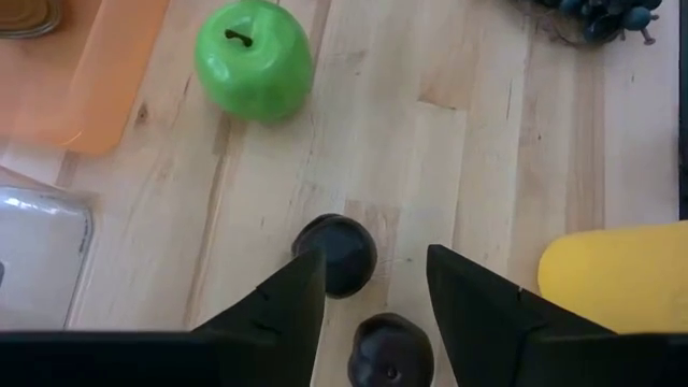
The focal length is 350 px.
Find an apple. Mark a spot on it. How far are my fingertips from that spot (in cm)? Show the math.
Where the fingertips would meet: pixel (379, 257), depth ≈ 11.0 cm
Apple: pixel (254, 62), depth ≈ 21.6 cm
Ahead = object depth - fingertip depth = 21.6 - 11.0 = 10.6 cm
Right of the fingertips ≈ -6.8 cm
Down from the fingertips ≈ -10.2 cm
Straight-line distance = √(ahead² + right² + down²) = √(10.6² + (-6.8)² + (-10.2)²) = 16.2 cm
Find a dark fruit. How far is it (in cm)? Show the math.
Location: (392, 359)
Opposite edges: (353, 349), (431, 349)
Size in the image = 431 - 353 = 78 px
True size ≈ 5.0 cm
Depth = focal length × true size / size in the image = 350 × 5.0 / 78 = 22.4 cm
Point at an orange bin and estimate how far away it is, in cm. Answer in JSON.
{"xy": [77, 111], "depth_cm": 21.6}
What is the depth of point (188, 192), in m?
0.265
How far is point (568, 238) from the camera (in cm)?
26.3
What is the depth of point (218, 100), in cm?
22.8
